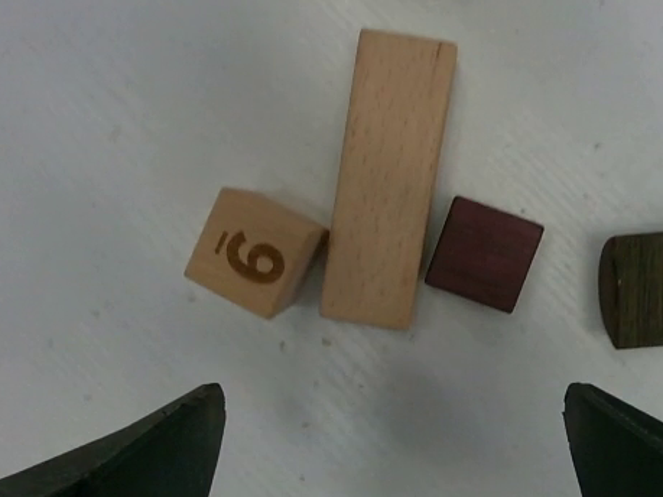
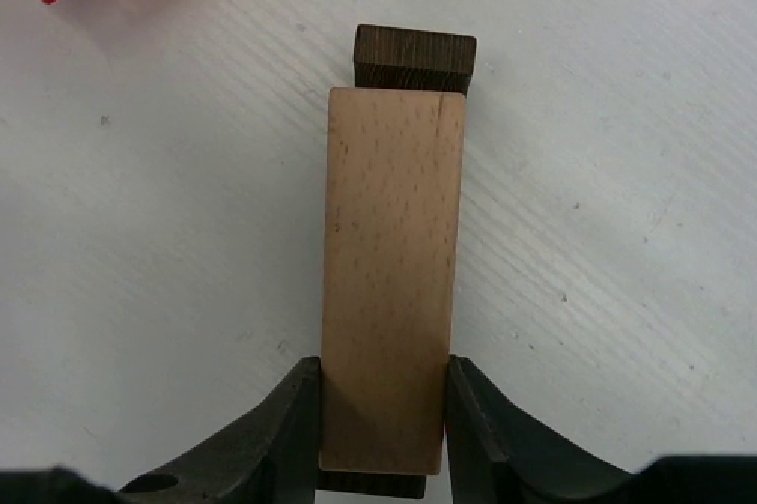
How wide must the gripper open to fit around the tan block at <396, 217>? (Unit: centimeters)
about 3.0 cm
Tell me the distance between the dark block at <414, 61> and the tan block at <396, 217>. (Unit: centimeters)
about 4.1 cm
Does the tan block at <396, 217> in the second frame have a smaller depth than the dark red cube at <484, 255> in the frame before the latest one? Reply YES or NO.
YES
